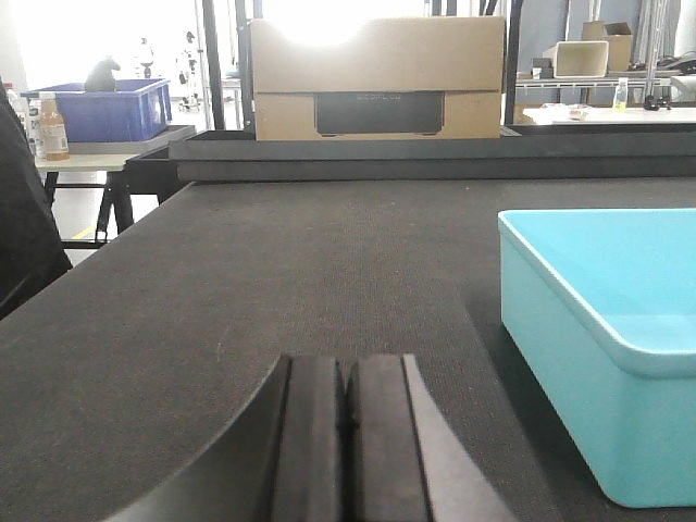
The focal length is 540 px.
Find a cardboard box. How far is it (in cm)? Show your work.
Position in the image: (375, 76)
Opposite edges: (254, 79), (502, 77)
Size in pixels = √((502 − 254)² + (79 − 77)²) = 248 px
Real size ≈ 50.7 cm
Distance = focal length × real size ÷ size in pixels = 540 × 50.7 ÷ 248 = 110.4 cm
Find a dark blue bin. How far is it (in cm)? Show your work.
Position in the image: (103, 109)
Opposite edges: (96, 90), (97, 142)
Size in pixels = √((97 − 96)² + (142 − 90)²) = 52 px
Real size ≈ 16.6 cm
Distance = focal length × real size ÷ size in pixels = 540 × 16.6 ÷ 52 = 172.4 cm
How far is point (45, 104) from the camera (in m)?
1.628
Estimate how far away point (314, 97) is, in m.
1.147
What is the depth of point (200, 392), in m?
0.394
